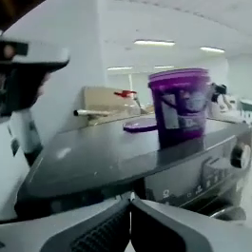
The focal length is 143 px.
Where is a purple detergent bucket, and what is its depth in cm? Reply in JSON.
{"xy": [180, 104], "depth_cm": 31.8}
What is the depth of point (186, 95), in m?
0.308
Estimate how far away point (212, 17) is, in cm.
240.8
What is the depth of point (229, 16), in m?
2.279
